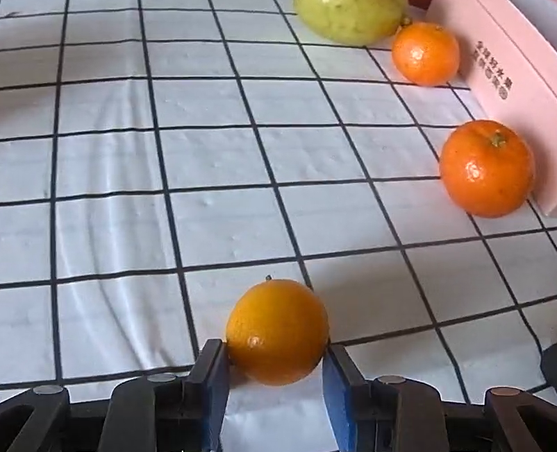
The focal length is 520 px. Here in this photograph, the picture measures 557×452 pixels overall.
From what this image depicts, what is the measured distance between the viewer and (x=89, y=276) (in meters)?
0.179

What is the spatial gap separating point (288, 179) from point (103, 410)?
0.156 meters

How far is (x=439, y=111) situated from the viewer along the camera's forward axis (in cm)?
29.7

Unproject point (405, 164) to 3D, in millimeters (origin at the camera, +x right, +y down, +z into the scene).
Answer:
(64, -31, 256)

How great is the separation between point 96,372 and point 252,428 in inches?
2.11

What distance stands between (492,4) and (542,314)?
0.197 m

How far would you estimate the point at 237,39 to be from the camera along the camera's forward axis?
0.297m

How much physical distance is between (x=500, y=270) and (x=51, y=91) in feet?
0.763

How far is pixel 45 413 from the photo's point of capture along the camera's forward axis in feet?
0.263

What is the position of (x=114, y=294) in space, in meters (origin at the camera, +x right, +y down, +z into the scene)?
(-0.058, 0.024, 0.177)

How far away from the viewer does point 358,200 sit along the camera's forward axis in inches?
9.16

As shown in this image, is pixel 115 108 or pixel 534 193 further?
pixel 534 193

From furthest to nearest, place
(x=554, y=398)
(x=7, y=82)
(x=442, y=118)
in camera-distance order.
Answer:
(x=442, y=118) > (x=7, y=82) > (x=554, y=398)

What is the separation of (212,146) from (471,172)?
0.386ft

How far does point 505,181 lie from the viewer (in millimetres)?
219

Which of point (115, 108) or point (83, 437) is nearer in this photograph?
point (83, 437)

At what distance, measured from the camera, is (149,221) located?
201mm

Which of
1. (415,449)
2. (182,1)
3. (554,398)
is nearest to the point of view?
(415,449)

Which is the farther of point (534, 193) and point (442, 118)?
point (442, 118)

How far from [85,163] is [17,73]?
0.266 feet

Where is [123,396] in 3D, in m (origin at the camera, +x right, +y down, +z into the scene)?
(-0.029, 0.032, 0.092)

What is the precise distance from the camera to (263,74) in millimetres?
278

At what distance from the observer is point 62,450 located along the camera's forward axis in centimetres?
8.1
